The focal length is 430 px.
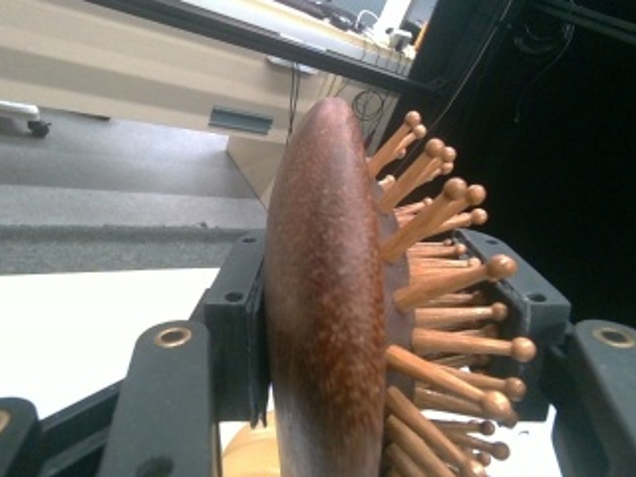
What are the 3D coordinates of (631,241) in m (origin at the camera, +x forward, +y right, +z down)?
(1.052, 0.776, 0.007)

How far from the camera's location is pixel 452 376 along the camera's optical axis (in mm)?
81

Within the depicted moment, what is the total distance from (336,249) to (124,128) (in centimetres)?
202.1

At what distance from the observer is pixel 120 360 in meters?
0.280

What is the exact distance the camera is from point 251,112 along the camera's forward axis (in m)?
1.392

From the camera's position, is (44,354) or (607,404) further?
(44,354)

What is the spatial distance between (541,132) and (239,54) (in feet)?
2.976

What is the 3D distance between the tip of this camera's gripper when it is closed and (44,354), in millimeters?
247

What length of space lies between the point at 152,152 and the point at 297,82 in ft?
2.478

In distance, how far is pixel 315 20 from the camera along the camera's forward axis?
1.316 m

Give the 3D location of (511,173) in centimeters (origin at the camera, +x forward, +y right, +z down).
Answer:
(131.8, 59.8, -19.9)

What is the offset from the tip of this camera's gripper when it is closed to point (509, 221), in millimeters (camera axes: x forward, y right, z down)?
(1206, 580, -58)

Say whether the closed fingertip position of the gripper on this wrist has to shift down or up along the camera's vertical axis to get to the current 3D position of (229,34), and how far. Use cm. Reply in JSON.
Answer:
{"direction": "up", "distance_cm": 43.3}

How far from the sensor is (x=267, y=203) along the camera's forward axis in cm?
174.2

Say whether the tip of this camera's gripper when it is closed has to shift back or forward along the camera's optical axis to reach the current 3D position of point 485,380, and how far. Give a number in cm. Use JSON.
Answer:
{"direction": "back", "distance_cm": 3.0}

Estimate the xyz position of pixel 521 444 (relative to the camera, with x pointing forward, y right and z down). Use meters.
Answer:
(0.354, 0.169, 0.171)

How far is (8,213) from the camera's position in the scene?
47.87 inches

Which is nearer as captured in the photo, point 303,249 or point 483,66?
point 303,249

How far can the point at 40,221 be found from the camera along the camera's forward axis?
1.238 meters

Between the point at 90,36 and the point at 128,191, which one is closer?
the point at 90,36

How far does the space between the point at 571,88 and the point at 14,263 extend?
154.5cm

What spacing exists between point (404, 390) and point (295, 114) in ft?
4.716

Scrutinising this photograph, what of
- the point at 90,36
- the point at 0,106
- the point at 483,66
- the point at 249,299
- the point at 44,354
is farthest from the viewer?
the point at 0,106

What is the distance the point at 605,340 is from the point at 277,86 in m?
1.400

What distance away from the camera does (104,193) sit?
4.743 feet

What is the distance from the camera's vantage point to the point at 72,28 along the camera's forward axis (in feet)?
3.390

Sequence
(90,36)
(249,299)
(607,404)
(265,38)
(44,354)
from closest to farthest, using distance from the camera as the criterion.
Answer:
(607,404) → (249,299) → (44,354) → (265,38) → (90,36)
